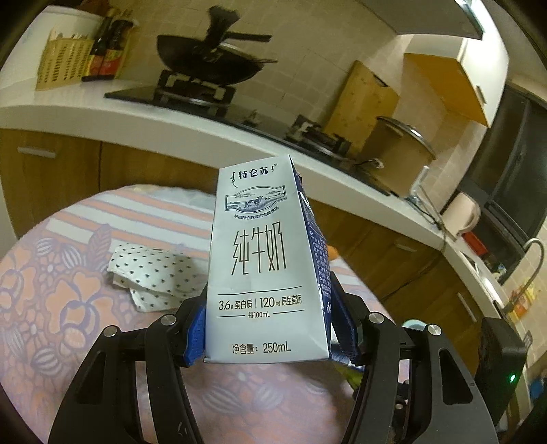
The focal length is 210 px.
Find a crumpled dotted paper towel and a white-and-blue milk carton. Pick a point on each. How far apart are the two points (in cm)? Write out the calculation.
Crumpled dotted paper towel: pixel (154, 273), depth ≈ 16.3 cm
White-and-blue milk carton: pixel (266, 263), depth ≈ 9.8 cm
Difference in the image plane ≈ 10.6 cm
Depth difference = 16.3 − 9.8 = 6.5 cm
Straight-line distance = √(difference in the image plane² + depth difference²) = √(10.6² + 6.5²) = 12.4 cm
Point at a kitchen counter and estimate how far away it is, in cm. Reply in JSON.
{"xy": [112, 112], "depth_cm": 20.0}
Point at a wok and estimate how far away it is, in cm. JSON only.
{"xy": [208, 64], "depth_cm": 34.3}
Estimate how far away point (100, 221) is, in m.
0.185
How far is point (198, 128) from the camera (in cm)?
25.6
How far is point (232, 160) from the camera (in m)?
0.297
